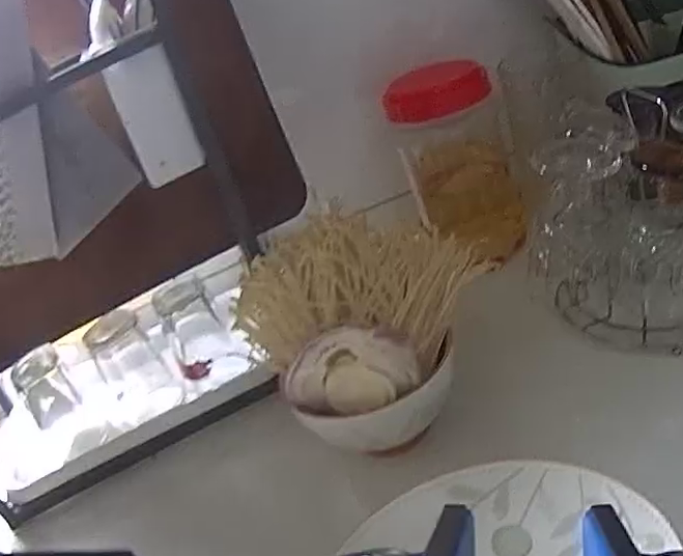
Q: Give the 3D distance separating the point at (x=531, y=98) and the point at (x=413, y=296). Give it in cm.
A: 25.5 cm
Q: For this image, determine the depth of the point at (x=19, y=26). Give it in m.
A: 0.450 m
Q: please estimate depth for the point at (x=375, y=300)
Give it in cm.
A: 50.1 cm
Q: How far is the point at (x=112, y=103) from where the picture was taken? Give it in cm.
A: 50.9 cm
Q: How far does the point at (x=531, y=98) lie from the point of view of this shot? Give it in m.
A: 0.641 m
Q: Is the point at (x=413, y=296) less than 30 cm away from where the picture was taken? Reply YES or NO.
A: NO
